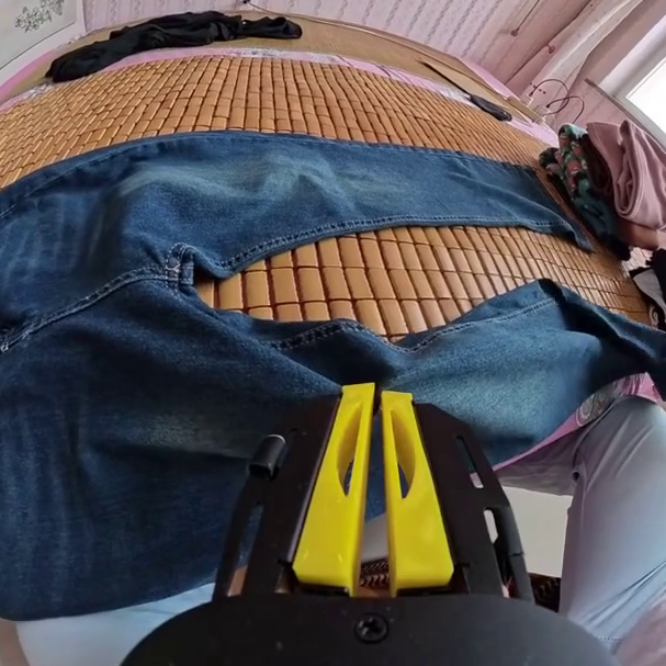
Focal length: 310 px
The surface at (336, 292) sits 13 inches from the camera.
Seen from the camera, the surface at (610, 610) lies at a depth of 6 inches.
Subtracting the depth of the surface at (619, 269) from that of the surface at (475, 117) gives 7 inches.
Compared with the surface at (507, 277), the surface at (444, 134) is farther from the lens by 9 inches.
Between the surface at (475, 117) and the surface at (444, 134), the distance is 13 inches.
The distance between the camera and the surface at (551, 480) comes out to 17 inches.
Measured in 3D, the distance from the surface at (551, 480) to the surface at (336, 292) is 21 inches.
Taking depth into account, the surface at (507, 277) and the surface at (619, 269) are 23 inches apart.
